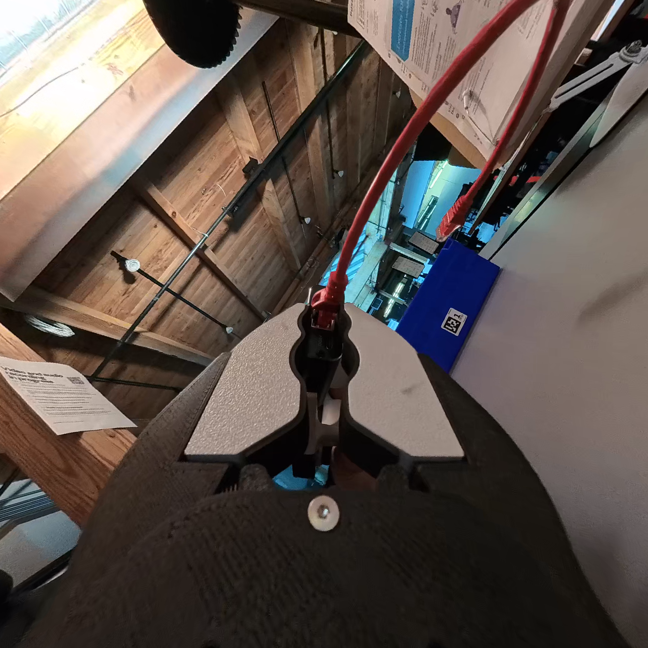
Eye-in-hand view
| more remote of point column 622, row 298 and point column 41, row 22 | point column 41, row 22 |
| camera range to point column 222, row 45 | 1005 mm |
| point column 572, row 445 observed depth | 134 mm |
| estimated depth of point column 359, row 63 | 4162 mm |
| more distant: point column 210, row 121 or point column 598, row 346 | point column 210, row 121 |
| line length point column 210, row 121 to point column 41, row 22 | 1823 mm |
